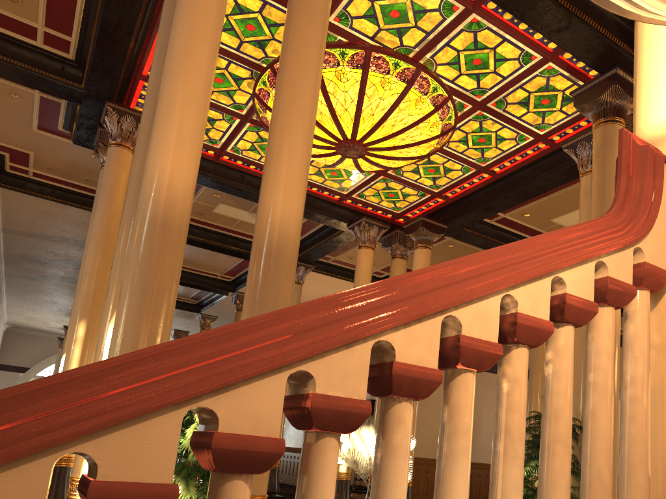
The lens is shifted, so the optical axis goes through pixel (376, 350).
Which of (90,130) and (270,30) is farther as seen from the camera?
(90,130)

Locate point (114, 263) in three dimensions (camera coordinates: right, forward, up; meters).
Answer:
(-2.05, 4.40, 0.68)

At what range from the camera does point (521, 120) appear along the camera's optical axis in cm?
817

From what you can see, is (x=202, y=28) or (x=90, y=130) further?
(x=90, y=130)

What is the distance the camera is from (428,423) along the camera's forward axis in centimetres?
1548

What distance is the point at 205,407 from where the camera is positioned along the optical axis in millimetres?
715

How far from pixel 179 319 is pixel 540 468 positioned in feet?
81.6

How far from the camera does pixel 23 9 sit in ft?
22.5

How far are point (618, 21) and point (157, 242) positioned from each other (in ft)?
18.2

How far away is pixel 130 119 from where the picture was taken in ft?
26.9

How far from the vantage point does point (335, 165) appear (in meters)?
8.86

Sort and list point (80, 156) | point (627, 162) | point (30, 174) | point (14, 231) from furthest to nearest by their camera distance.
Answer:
point (14, 231)
point (30, 174)
point (80, 156)
point (627, 162)

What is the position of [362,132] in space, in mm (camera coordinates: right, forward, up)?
(-250, 7839, 3024)

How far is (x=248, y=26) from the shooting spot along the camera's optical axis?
6802mm

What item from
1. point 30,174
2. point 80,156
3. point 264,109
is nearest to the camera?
point 264,109

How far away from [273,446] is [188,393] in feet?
0.43

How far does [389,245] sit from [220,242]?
4.46 metres

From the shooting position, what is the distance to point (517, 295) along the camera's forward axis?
3.42ft

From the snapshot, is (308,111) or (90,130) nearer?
(308,111)

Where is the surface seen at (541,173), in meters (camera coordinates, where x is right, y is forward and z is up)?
(2.62, 9.16, 2.87)

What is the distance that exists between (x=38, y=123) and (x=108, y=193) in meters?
2.76

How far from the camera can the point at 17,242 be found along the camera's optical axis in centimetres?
1600

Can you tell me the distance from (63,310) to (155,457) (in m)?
27.4
